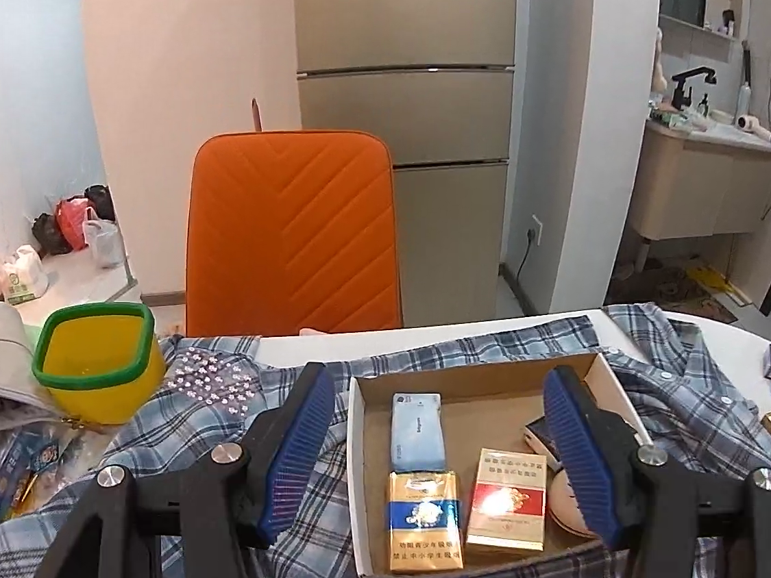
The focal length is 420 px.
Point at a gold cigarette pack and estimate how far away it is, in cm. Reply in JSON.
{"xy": [425, 521], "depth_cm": 26.1}
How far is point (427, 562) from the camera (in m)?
0.232
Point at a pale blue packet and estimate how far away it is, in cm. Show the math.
Location: (417, 432)
Endpoints: (390, 432), (443, 432)
Size in the image = 443 - 390 = 53 px
Physical size ≈ 4.3 cm
Depth = focal length · physical size / size in the image = 420 · 4.3 / 53 = 34.1 cm
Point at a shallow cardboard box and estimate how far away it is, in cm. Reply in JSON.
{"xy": [472, 387], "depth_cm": 38.1}
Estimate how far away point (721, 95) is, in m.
1.562
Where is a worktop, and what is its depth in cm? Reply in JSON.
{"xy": [732, 353], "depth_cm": 43.8}
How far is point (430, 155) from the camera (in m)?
1.011
